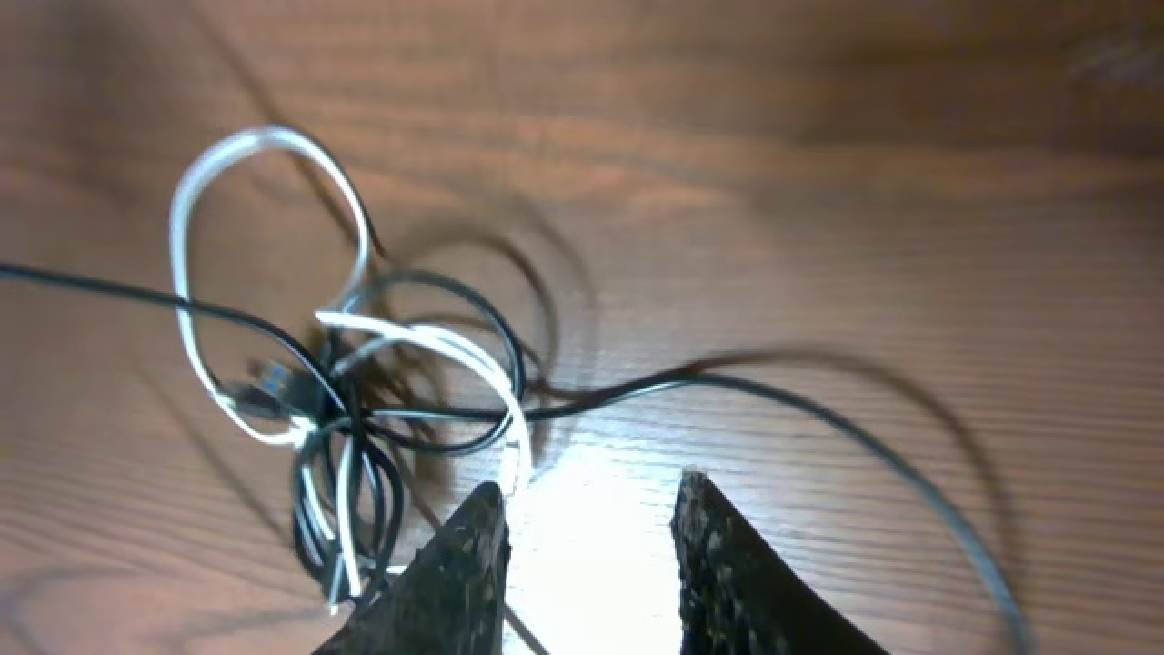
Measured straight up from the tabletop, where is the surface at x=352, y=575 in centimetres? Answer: 2.1cm
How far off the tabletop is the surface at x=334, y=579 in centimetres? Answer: 2.0cm
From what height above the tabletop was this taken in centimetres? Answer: 22.2cm
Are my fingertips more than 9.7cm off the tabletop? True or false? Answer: true
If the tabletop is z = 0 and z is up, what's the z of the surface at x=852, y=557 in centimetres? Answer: 0.0cm
